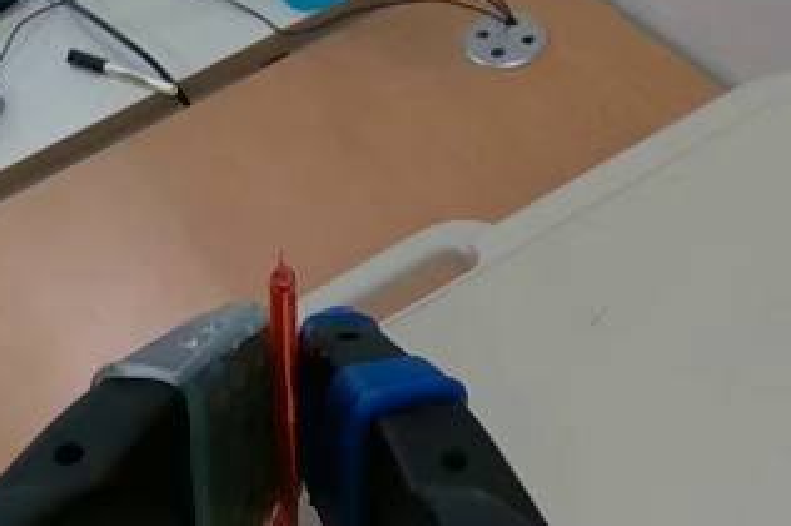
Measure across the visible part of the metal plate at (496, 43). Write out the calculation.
Real span ≈ 7.2 cm
Opposite edges: (466, 40), (546, 40)
Span in pixels = 546 - 466 = 80 px
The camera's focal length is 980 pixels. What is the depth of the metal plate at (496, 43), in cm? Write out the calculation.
Distance from the camera = focal length × real span / span in pixels = 980 × 7.2 / 80 = 88.2 cm
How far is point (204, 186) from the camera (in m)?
0.84
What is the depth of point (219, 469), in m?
0.11
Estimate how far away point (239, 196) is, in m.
0.83
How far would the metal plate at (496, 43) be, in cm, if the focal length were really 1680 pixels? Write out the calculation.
Distance from the camera = focal length × real span / span in pixels = 1680 × 7.2 / 80 = 151.2 cm
